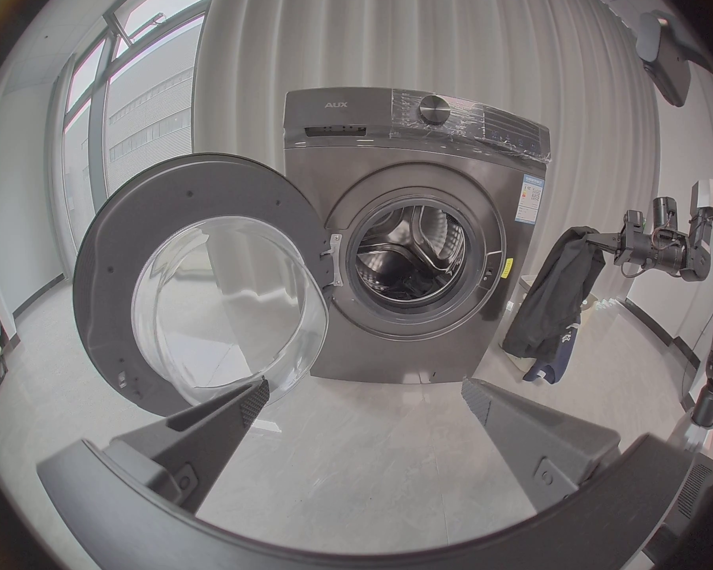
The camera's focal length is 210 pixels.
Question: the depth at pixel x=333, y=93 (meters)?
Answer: Estimated at 0.298 meters.

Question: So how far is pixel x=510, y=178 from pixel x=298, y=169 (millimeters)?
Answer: I get 456 millimeters.

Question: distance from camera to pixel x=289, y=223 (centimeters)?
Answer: The depth is 32.1 centimeters.

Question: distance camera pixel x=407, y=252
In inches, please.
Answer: Around 29.8 inches.

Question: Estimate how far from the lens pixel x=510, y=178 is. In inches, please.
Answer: Approximately 13.5 inches.

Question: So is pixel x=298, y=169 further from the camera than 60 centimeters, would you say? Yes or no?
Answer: No.

